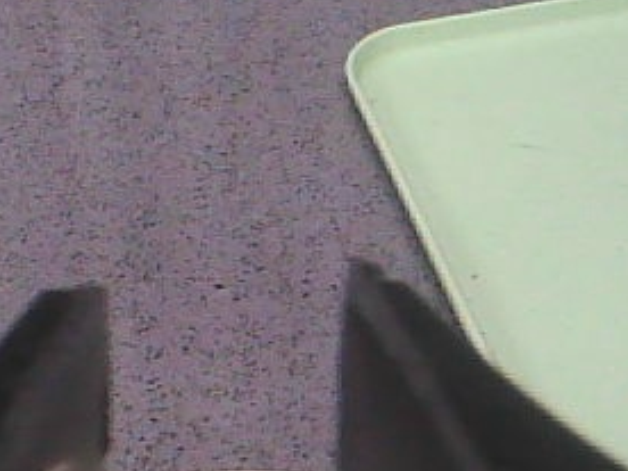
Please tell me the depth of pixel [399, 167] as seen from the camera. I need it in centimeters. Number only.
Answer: 42.8
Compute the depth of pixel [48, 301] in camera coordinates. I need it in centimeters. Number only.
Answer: 11.3
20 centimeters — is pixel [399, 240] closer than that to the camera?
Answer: no
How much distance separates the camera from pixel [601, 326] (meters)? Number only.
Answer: 0.382
